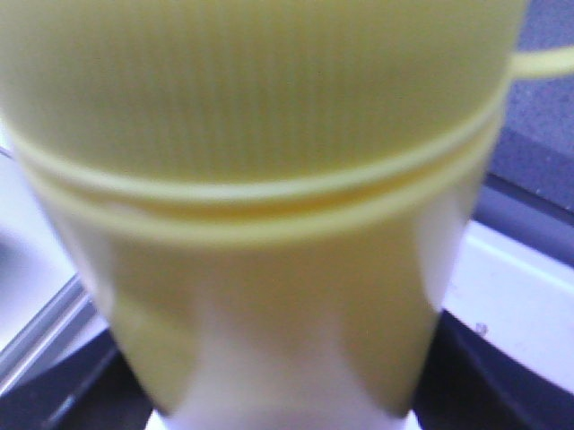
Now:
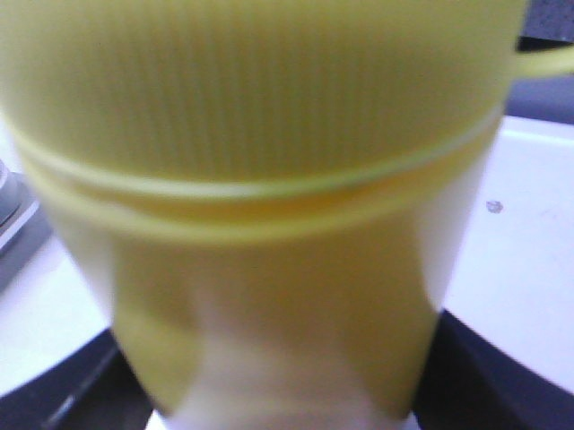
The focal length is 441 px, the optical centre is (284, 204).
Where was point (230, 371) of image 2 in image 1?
moved
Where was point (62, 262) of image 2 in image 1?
hidden
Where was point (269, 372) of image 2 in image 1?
moved
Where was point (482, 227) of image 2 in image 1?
hidden
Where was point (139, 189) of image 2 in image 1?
moved
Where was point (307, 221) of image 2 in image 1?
moved
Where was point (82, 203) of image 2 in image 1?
moved
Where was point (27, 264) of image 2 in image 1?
hidden
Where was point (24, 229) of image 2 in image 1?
hidden
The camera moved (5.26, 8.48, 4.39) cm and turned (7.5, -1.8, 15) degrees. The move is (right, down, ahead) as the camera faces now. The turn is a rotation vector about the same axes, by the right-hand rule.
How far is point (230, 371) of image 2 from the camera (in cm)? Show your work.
In image 1: it moved, so can't triangulate
Estimated depth ≈ 6.5 cm
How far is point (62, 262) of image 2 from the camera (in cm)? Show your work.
In image 1: hidden, so can't triangulate
Estimated depth ≈ 21.9 cm
